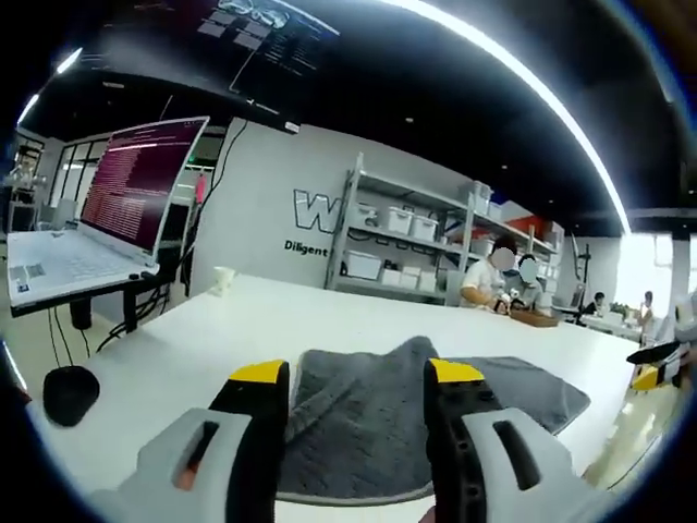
Measured from the camera, the farther of the spot at pixel (344,454) and the spot at pixel (427,265) is the spot at pixel (427,265).
Between the spot at pixel (278,201) and the spot at pixel (478,180), the one that lies farther from the camera is the spot at pixel (478,180).
Ranking the spot at pixel (350,259) and the spot at pixel (380,303) by depth, the farther comes out as the spot at pixel (350,259).
The camera sees the spot at pixel (429,290) at a depth of two hundred seventy centimetres.
Between the spot at pixel (380,303) and the spot at pixel (278,201), the distance is two hundred eight centimetres.
